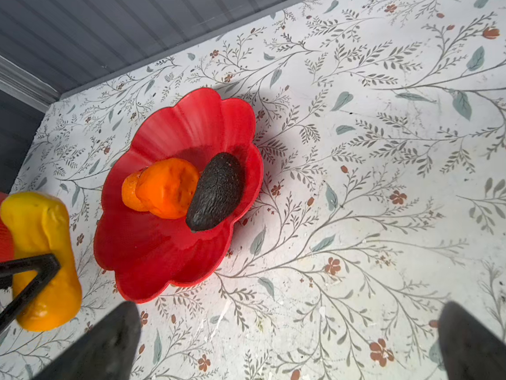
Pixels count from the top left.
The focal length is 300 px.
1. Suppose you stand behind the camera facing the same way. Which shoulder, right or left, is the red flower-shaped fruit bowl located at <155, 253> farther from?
right
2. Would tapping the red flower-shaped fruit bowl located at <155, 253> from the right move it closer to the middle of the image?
no
